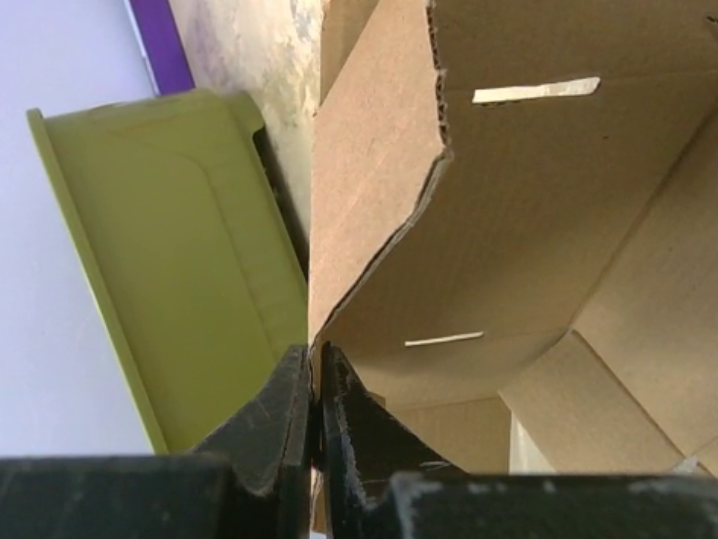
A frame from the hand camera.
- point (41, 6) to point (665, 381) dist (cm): 72.5
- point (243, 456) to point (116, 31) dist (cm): 72.1
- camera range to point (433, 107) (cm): 8.0
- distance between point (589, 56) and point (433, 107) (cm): 6.8
